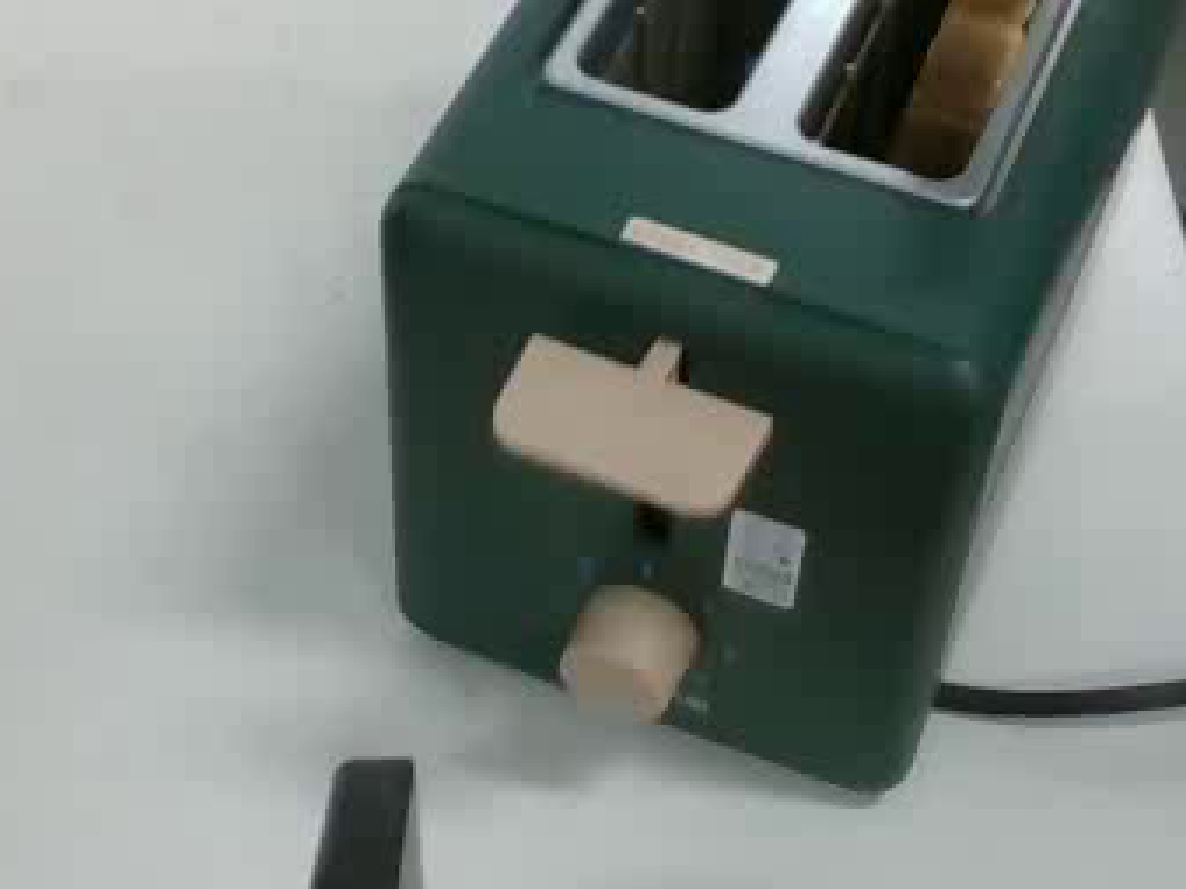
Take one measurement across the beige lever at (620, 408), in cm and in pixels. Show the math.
Physical size ≈ 5.0 cm
Opposite edges: (515, 370), (758, 459)
Size in pixels = √((758 − 515)² + (459 − 370)²) = 259 px
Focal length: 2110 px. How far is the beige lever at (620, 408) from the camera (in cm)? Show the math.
Depth = focal length × physical size / size in pixels = 2110 × 5.0 / 259 = 40.7 cm
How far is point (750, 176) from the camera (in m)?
0.413
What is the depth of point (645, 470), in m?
0.393
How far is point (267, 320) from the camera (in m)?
0.607
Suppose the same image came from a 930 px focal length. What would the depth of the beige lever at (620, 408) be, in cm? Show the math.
Depth = focal length × physical size / size in pixels = 930 × 5.0 / 259 = 18.0 cm
